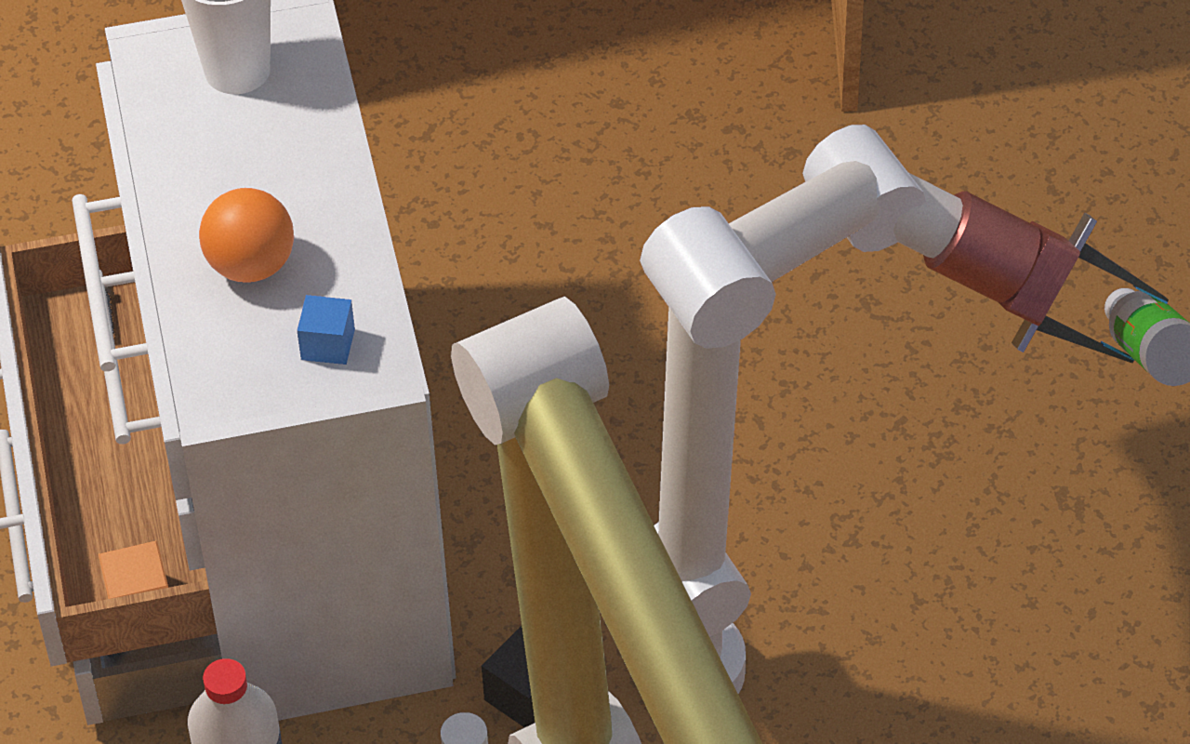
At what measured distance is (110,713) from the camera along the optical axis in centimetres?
262.2

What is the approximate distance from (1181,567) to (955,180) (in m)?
0.436

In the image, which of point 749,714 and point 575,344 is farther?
point 749,714

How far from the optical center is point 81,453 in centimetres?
267.7

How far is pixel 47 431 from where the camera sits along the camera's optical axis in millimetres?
2692

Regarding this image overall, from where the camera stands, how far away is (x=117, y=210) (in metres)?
2.969

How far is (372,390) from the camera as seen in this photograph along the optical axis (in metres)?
2.387

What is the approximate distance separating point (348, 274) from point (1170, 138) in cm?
87.5

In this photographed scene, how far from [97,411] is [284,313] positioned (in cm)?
32.8

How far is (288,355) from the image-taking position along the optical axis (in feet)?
7.901

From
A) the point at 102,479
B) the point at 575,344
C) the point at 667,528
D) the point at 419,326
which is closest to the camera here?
the point at 575,344

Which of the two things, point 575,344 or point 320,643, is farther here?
point 320,643

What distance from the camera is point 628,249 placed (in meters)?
2.929

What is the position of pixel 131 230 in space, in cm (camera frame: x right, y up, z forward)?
(-33.6, 10.3, 250.4)

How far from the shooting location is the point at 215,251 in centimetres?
241.0

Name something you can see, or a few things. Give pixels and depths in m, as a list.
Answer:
- cube (325, 329): 2.380 m
- bottle (1151, 335): 2.558 m

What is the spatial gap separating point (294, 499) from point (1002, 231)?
56.2 centimetres

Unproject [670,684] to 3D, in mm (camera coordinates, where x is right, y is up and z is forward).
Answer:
(45, -185, 2054)
